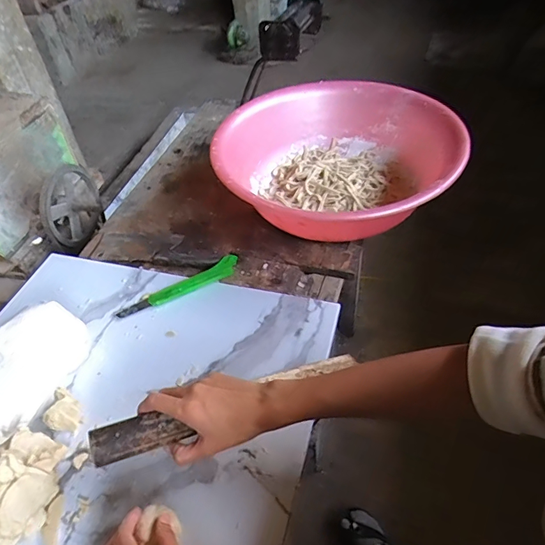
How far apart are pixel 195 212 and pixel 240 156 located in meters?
0.132

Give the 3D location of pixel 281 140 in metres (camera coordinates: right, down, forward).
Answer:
(0.017, -0.266, 0.852)

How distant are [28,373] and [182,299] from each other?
214 millimetres

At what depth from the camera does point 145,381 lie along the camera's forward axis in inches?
21.39

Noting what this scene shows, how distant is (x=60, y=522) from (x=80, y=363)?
0.191m

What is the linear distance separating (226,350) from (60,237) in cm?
64.9

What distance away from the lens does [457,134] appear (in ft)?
2.239

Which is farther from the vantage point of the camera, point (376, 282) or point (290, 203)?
point (376, 282)

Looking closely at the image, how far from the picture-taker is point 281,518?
0.429 m

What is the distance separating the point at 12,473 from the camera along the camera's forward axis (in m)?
0.421

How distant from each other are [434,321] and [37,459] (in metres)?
1.611

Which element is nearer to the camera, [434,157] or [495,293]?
[434,157]

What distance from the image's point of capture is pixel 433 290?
1.812m

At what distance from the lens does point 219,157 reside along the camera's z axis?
68.4 centimetres

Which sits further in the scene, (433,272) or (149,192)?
(433,272)

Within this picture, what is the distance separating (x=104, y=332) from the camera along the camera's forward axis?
600 mm

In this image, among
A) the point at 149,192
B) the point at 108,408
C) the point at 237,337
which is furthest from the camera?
the point at 149,192

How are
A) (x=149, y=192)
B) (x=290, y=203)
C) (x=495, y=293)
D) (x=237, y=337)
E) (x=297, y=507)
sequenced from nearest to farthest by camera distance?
(x=237, y=337)
(x=290, y=203)
(x=149, y=192)
(x=297, y=507)
(x=495, y=293)

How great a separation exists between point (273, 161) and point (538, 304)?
4.819 feet

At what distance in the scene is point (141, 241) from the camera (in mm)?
735

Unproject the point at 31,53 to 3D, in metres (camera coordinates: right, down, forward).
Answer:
(-0.956, -0.870, 1.683)

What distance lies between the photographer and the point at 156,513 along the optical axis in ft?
1.369

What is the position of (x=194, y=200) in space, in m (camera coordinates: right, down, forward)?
(-0.146, -0.137, 0.800)
